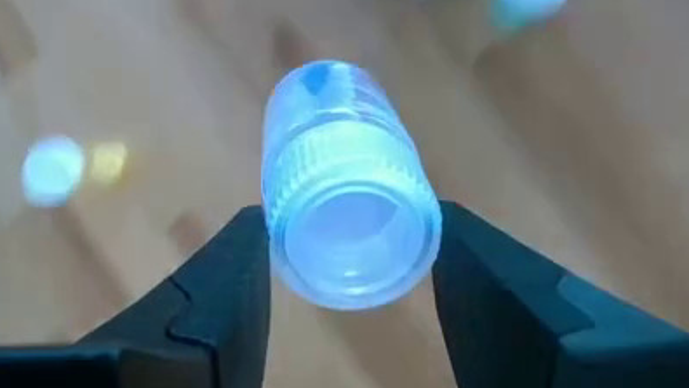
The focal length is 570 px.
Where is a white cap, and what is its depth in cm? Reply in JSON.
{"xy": [54, 157], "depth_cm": 26.2}
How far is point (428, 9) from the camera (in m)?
0.29
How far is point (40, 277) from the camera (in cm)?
32.8
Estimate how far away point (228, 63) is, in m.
0.31
